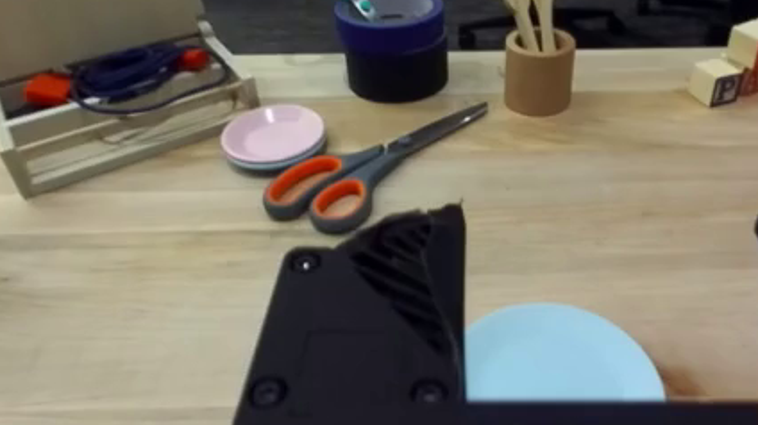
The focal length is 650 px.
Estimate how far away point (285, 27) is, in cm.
269.7
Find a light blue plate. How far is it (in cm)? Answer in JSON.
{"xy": [551, 352], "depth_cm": 35.3}
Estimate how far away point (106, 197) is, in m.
0.47
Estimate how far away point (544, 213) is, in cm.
45.6
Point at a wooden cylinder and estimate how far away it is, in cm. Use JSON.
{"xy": [539, 74], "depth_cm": 53.7}
